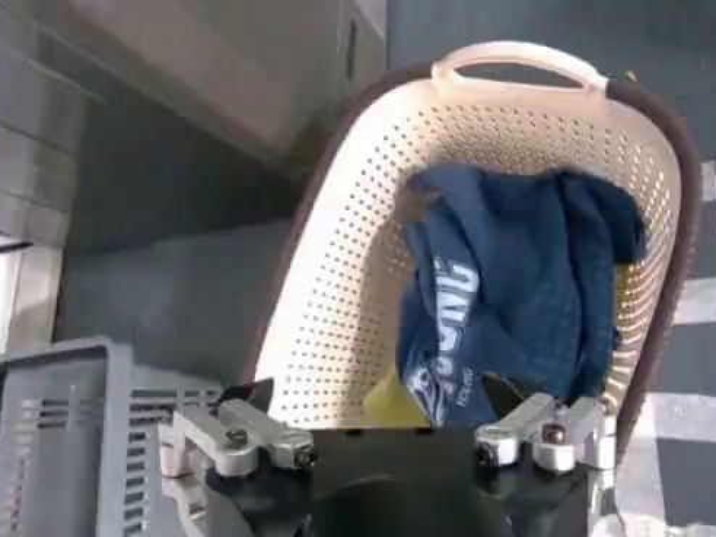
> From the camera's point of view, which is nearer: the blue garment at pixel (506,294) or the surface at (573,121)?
The surface at (573,121)
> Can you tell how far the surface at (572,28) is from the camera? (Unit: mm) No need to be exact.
616 mm
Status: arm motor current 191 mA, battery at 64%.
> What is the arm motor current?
191 mA
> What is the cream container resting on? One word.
Floor
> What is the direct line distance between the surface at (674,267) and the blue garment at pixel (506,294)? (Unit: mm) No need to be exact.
163 mm
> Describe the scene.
A cream perforated basket with a brown rim holds a crumpled navy garment with white lettering, with something yellow beneath it. A grey plastic crate is at the lower left, and a gripper with metal linkages is at the bottom edge.
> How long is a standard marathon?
About 42.2 kilometres
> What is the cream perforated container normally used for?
Holding laundry
